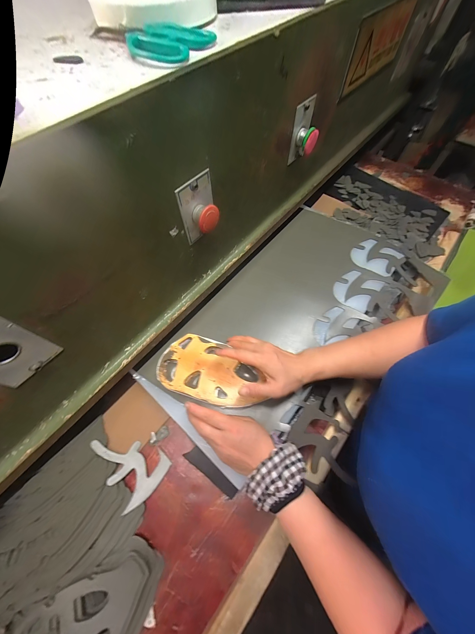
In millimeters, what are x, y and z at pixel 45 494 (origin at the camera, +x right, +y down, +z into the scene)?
(-293, 270, 345)

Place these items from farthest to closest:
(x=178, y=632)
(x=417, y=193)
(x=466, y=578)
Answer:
(x=417, y=193), (x=178, y=632), (x=466, y=578)

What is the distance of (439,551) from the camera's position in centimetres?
17.0

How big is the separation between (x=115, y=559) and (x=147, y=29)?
2.113 feet

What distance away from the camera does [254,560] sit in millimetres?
318

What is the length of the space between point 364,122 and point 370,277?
23.51 inches

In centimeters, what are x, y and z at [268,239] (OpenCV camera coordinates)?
(7.2, -18.0, 52.8)

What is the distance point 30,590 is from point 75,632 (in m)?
0.09

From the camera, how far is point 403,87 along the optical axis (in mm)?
698

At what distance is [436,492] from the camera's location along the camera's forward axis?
18.5cm

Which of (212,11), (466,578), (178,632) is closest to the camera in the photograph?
(466,578)

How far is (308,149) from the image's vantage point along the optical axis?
1.322 feet

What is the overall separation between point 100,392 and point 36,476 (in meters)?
0.17

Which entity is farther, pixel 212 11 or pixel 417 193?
pixel 417 193

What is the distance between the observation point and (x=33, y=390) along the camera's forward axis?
0.28 m

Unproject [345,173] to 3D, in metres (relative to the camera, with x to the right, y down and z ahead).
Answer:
(0.343, -0.455, 0.715)

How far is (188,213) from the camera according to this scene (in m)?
0.31

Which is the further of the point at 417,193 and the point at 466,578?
the point at 417,193

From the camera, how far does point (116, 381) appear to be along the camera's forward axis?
0.37m

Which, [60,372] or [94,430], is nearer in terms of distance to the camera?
[60,372]

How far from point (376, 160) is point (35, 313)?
3.295ft

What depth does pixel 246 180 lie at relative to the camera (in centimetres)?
38.0

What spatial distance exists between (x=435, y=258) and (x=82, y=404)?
0.83 meters
